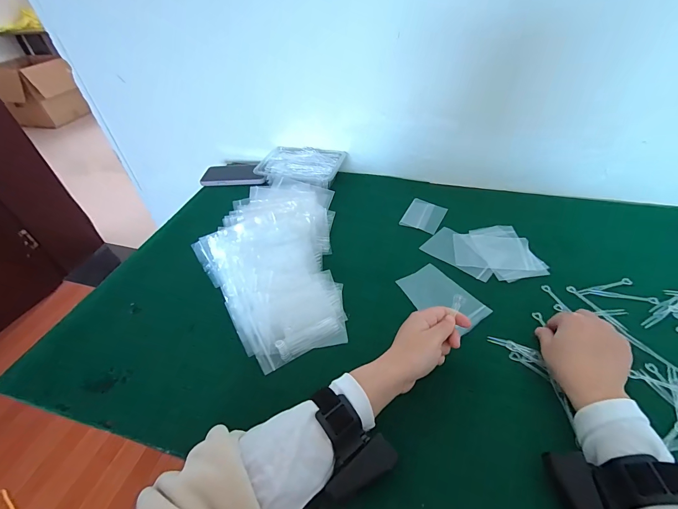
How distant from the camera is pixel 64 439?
1047 mm

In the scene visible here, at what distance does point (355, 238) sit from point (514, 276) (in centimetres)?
25.6

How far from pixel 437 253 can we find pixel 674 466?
13.62 inches

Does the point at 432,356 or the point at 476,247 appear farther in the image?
the point at 476,247

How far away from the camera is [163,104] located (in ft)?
2.830

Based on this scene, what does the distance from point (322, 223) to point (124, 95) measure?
26.08 inches

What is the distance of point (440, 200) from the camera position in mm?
648

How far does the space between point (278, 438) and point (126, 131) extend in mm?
902

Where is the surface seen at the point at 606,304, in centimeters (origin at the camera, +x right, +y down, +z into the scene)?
(37.7, 7.0, 46.0)

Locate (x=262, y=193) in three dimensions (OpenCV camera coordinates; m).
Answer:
(-0.142, -0.114, 0.607)

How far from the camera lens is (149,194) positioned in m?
0.964

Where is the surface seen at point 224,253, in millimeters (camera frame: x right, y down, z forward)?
(-170, -1, 485)

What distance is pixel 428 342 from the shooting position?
35.7 centimetres

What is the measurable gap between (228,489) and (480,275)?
0.424 m

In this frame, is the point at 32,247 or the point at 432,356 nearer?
the point at 432,356

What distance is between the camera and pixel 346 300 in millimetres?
480

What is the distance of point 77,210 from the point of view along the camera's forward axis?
5.573 ft

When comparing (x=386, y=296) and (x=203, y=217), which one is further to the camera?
(x=203, y=217)

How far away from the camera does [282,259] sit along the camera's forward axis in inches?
19.08

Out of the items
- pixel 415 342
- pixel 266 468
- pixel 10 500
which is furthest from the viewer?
pixel 10 500

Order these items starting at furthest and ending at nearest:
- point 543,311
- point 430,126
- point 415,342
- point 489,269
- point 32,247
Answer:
point 32,247
point 430,126
point 489,269
point 543,311
point 415,342

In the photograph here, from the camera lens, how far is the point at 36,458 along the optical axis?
3.478ft

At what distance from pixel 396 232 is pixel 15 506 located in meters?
1.319
